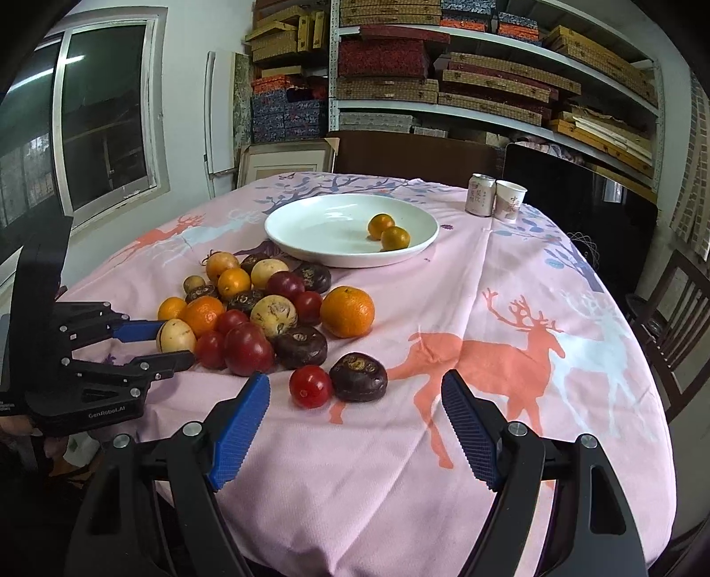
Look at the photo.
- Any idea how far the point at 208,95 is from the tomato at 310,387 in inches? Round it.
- 69 inches
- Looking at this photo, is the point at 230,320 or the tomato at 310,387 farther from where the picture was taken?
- the point at 230,320
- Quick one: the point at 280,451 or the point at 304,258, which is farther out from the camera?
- the point at 304,258
